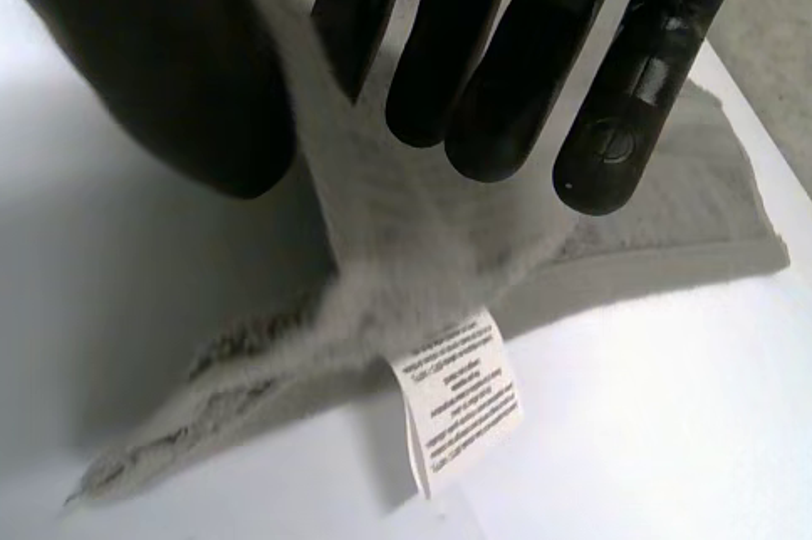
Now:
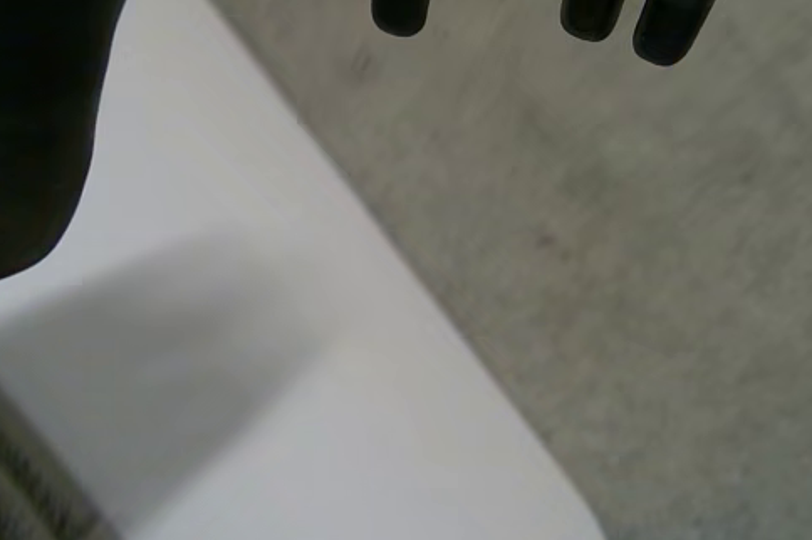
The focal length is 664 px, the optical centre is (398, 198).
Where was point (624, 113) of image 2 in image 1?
out of view
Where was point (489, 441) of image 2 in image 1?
out of view
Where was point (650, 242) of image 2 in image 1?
out of view
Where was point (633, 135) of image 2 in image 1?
out of view
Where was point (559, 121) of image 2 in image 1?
out of view
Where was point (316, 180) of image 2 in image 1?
[778, 171]
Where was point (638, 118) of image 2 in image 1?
out of view
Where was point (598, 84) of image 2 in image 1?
out of view
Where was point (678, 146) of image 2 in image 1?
out of view
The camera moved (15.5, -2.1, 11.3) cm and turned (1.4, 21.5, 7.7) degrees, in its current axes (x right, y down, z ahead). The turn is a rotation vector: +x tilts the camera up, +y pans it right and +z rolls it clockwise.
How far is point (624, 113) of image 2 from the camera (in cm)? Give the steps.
Match in image 1: out of view, so can't triangulate
Depth ≈ 48.4 cm
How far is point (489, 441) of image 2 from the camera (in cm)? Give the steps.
Match in image 1: out of view, so can't triangulate
Depth ≈ 48.6 cm
